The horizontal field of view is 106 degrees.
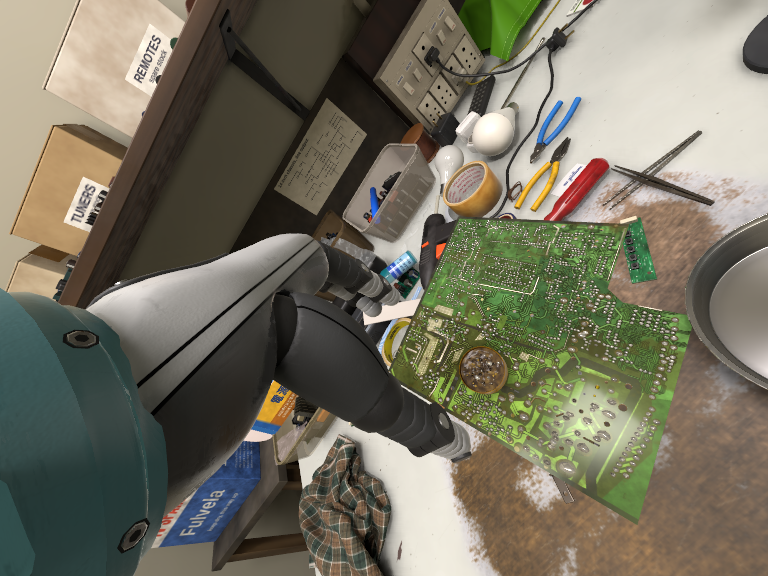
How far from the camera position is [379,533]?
1.267 feet

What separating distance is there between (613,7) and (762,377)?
0.58 meters

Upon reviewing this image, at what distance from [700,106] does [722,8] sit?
0.14 m

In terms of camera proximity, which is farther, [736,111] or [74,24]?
[74,24]

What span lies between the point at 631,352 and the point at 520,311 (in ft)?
0.32

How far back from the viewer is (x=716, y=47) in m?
0.33

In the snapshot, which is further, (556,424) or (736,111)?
(736,111)

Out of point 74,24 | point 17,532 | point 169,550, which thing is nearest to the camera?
point 17,532

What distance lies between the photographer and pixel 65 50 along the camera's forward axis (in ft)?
1.34

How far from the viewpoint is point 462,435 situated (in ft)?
0.43

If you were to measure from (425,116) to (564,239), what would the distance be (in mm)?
498

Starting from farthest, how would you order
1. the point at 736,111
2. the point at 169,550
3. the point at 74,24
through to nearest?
the point at 169,550 → the point at 74,24 → the point at 736,111

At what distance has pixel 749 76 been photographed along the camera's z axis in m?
0.29

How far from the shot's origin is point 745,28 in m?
0.31

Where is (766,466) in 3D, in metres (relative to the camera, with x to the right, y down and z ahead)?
(0.265, 0.124, 0.200)

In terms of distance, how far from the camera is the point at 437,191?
618 millimetres

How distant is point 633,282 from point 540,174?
0.698 feet

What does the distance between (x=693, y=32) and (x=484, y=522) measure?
62.9 centimetres

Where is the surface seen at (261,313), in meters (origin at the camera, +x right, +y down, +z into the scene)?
(-0.031, 0.006, 0.073)

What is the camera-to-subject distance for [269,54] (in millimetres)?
587

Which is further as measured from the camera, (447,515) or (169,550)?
(169,550)

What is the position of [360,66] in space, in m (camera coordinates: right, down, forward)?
(-0.050, -0.472, 0.613)

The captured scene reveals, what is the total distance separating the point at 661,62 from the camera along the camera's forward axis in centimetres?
36.7
